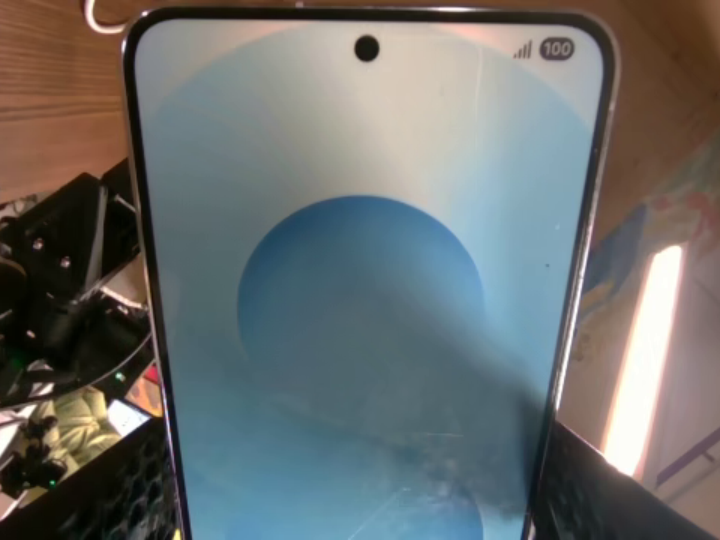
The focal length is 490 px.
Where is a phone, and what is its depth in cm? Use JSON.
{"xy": [366, 141], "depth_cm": 7.4}
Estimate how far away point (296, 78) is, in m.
0.071
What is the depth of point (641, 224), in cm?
227.9
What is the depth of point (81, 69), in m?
0.572
